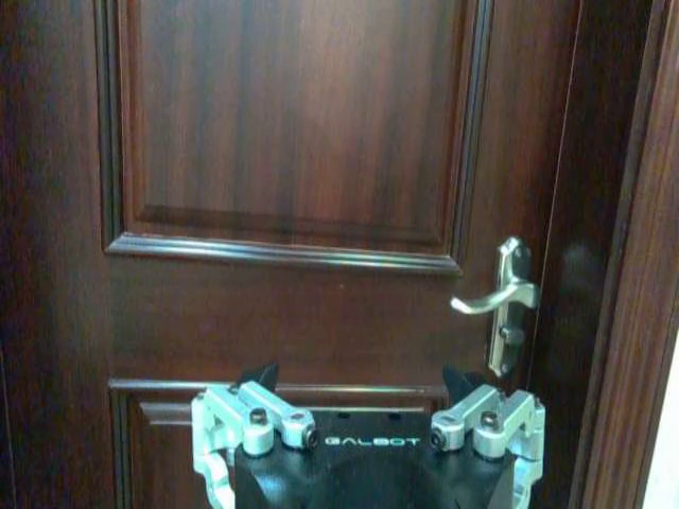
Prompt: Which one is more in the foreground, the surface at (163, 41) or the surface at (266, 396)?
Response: That would be the surface at (266, 396).

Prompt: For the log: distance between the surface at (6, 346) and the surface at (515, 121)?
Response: Looks like 0.635 meters.

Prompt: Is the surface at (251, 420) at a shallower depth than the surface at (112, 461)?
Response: Yes

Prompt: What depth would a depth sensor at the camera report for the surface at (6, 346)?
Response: Its depth is about 0.395 meters.

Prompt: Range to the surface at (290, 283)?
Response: Close to 0.423 meters.

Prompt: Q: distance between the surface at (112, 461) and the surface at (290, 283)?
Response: approx 0.283 meters

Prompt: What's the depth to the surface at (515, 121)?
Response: It's about 0.425 meters away.

